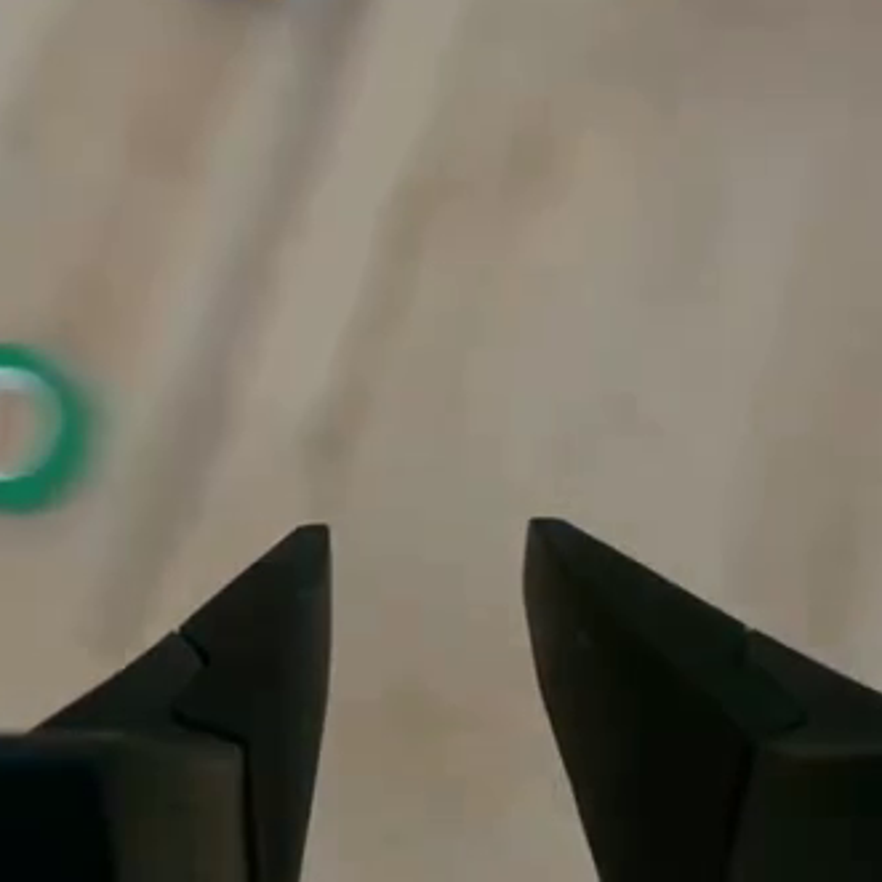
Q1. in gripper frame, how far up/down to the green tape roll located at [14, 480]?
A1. down by 7.5 centimeters

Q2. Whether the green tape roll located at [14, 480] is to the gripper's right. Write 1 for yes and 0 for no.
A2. 0

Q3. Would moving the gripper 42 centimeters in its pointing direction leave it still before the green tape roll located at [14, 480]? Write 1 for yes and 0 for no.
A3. 0

